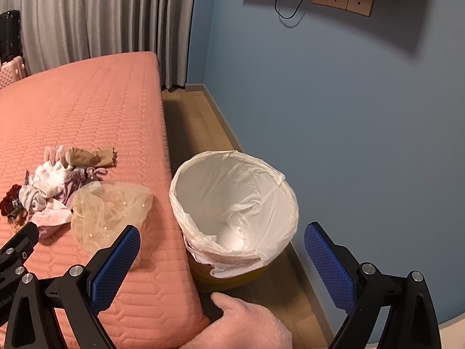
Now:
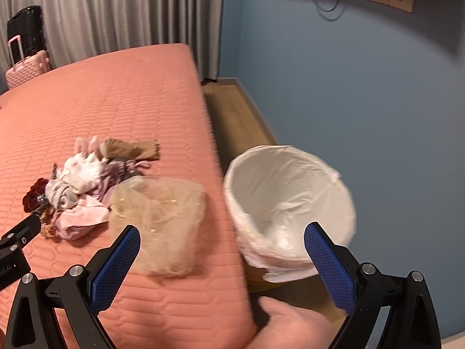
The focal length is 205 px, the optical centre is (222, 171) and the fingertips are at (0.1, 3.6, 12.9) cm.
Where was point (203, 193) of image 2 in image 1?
[150, 196]
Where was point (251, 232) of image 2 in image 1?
[191, 230]
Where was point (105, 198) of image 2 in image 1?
[68, 201]
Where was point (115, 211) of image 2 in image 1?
[76, 212]
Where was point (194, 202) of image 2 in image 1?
[140, 204]
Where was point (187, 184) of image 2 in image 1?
[136, 188]
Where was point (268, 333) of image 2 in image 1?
[215, 324]
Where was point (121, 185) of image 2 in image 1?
[82, 190]
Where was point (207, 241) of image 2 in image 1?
[154, 238]
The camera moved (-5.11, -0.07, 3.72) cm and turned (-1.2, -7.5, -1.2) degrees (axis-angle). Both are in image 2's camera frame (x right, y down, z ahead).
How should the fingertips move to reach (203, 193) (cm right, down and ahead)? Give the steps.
Match in image 1: (150, 196)
Lens distortion: too large to triangulate
Estimated depth ≈ 30.6 cm
Right of the camera = (x - centre x) * depth / focal length = (203 - 222) * 30.6 / 205 = -2.8 cm
Down from the camera = (y - centre y) * depth / focal length = (193 - 171) * 30.6 / 205 = 3.3 cm
Offset = (right, down, depth) - fingertips = (-2.8, 3.3, 30.6) - (0.1, 3.6, 12.9) = (-2.9, -0.3, 17.7) cm
Would closing now pinch that exact spot? no
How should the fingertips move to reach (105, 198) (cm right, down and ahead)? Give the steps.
Match in image 1: (68, 201)
Lens distortion: too large to triangulate
Estimated depth ≈ 30.1 cm
Right of the camera ≈ -19.7 cm
Down from the camera ≈ 4.6 cm
Offset = (right, down, depth) - fingertips = (-19.7, 4.6, 30.1) - (0.1, 3.6, 12.9) = (-19.8, 1.0, 17.2) cm
Would closing now pinch that exact spot? no
